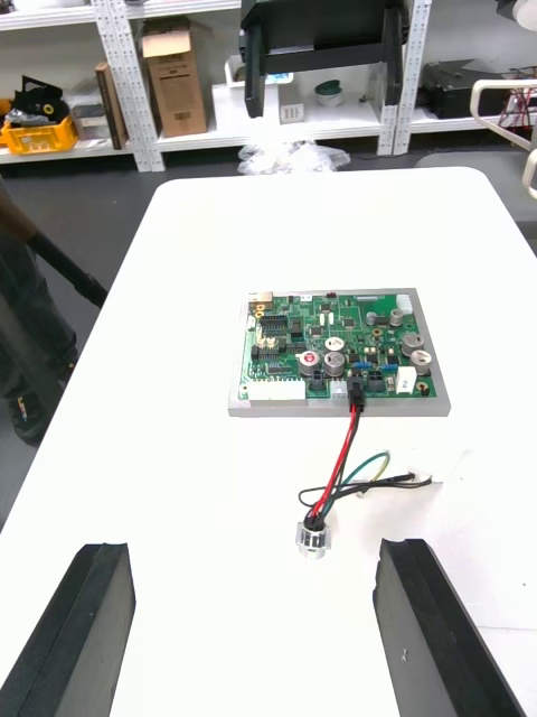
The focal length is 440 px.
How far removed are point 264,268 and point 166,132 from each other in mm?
2106

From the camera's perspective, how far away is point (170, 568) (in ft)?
1.473

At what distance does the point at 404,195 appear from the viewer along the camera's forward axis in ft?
3.021

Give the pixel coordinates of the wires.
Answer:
(341, 471)

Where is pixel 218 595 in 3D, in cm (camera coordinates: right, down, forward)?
(-4.5, 23.5, 42.9)

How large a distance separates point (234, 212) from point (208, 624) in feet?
2.477

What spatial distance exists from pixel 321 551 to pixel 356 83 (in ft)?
9.744

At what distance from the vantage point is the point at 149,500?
0.499m

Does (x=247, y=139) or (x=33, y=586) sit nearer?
(x=33, y=586)

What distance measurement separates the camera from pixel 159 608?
0.425 meters

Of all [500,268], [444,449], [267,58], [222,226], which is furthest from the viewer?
[222,226]

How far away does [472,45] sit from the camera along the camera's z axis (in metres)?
2.447

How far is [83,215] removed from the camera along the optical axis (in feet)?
7.493

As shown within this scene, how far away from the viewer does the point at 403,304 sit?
0.472m

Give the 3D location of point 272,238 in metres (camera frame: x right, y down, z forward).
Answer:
(0.015, -0.228, 0.843)

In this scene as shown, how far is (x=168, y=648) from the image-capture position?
0.403 m

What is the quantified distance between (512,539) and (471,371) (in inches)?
8.79

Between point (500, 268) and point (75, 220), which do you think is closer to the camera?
point (500, 268)

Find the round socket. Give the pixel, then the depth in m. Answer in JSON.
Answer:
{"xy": [314, 539], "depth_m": 0.403}
